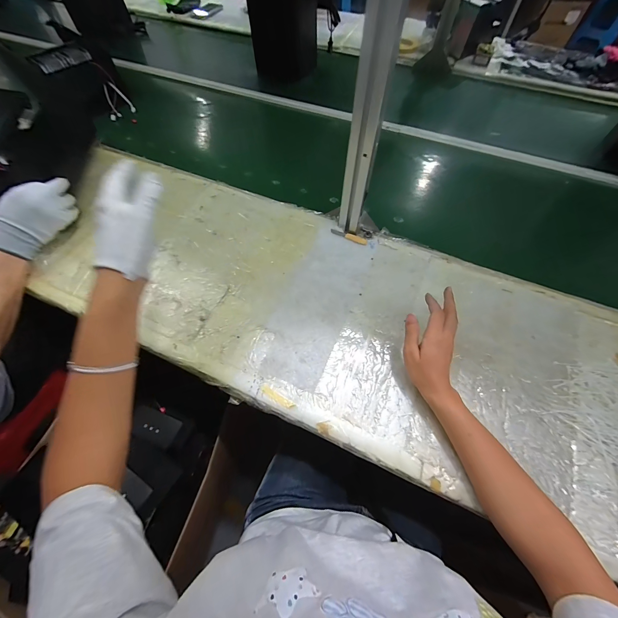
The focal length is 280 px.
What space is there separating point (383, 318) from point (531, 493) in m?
0.300

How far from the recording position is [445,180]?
103.8cm

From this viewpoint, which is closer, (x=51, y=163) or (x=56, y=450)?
(x=56, y=450)

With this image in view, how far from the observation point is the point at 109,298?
0.272 m

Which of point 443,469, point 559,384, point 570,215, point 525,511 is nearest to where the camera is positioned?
point 525,511

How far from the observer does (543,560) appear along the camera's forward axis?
1.016ft

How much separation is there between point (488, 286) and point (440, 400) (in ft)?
0.905

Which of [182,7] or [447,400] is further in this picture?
[182,7]

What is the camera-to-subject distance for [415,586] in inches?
10.85

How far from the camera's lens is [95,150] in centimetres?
76.0

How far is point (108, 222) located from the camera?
271 millimetres

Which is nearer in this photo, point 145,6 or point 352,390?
point 352,390

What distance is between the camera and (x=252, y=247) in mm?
594

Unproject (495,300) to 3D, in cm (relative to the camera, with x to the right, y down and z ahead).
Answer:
(35.0, -1.5, 52.5)

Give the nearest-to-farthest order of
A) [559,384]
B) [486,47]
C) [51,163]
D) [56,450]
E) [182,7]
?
1. [56,450]
2. [559,384]
3. [51,163]
4. [486,47]
5. [182,7]

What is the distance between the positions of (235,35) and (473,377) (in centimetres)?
149.4

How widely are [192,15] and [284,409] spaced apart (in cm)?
173.8

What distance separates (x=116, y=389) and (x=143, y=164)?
65.3 centimetres

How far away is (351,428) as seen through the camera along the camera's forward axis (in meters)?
0.421

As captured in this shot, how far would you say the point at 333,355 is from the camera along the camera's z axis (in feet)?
1.568

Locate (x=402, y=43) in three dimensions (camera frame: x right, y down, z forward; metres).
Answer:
(0.372, -1.051, 1.107)

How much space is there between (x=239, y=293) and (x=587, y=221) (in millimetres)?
1098

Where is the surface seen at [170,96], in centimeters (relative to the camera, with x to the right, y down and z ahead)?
(-46.5, -71.0, 93.6)
